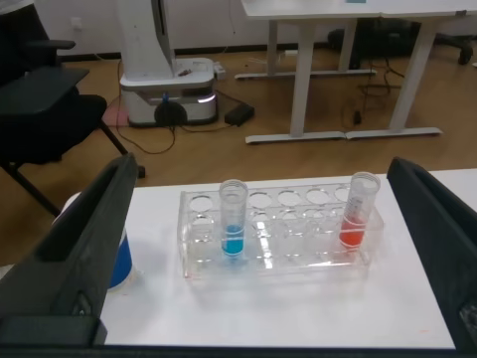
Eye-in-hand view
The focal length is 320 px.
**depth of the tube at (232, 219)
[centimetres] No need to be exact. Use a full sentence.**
Measured from the camera, the tube at (232, 219) is 35 cm away.

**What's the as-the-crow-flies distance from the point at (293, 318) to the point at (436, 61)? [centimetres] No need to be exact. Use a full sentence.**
Between the point at (293, 318) and the point at (436, 61), the distance is 326 cm.

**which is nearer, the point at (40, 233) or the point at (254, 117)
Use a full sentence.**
Of the point at (254, 117) and the point at (40, 233), the one nearer the lens is the point at (40, 233).

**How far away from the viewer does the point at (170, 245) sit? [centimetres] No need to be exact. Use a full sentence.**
Along the camera's viewing axis, the point at (170, 245) is 44 cm out.

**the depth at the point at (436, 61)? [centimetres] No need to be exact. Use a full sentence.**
The point at (436, 61) has a depth from the camera of 286 cm.

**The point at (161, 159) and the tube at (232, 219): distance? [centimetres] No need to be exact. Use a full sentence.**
The direct distance between the point at (161, 159) and the tube at (232, 219) works out to 149 cm.

